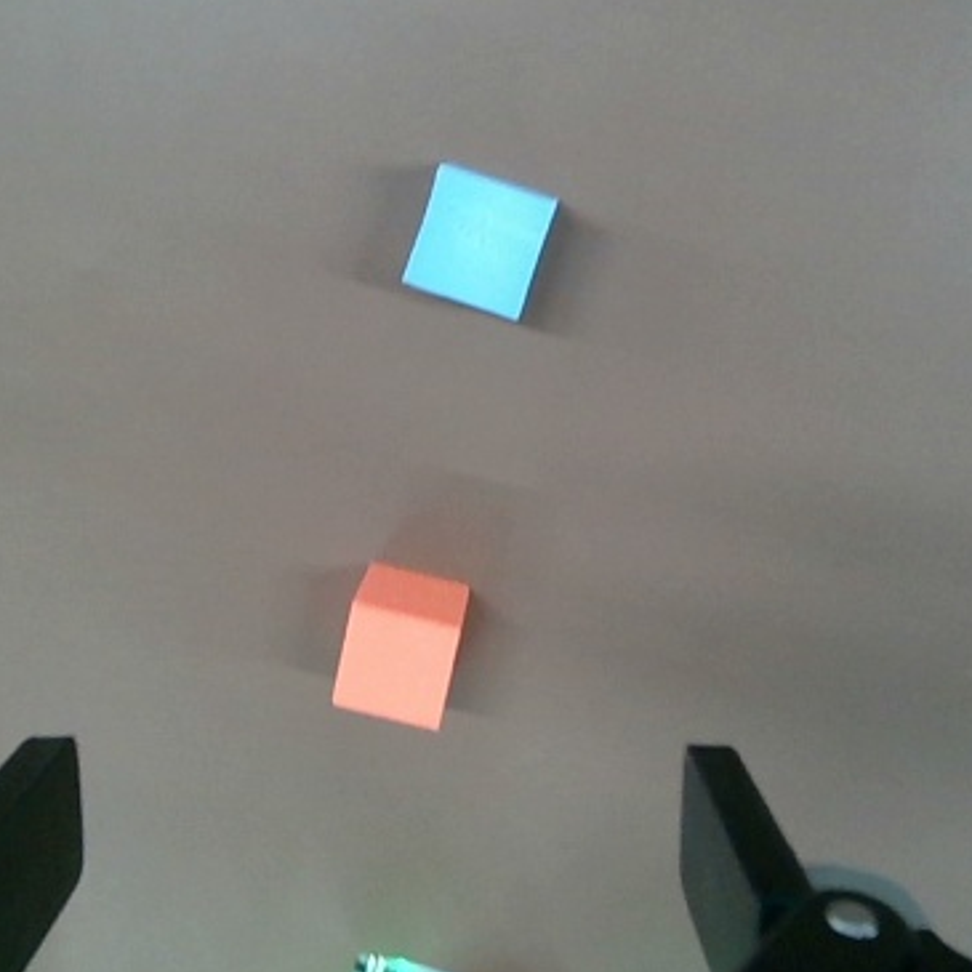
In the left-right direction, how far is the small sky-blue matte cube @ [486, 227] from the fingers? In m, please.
Best guess: 0.027 m to the right.
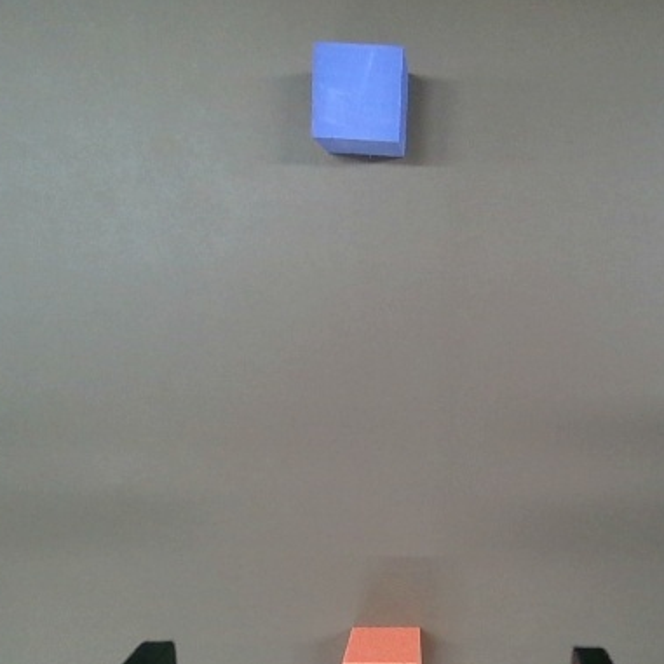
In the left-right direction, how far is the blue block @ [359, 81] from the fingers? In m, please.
Best guess: 0.029 m to the left.
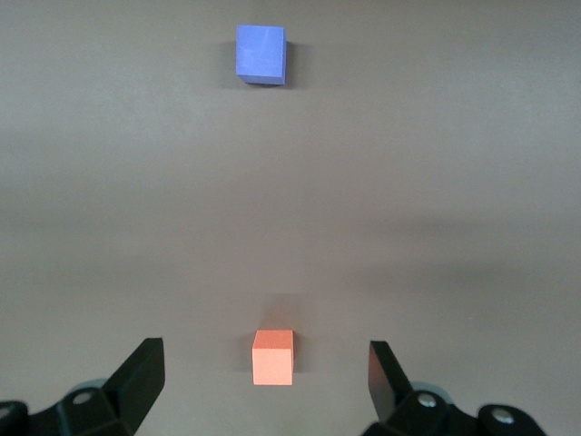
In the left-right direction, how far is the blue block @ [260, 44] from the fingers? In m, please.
Best guess: 0.027 m to the left.
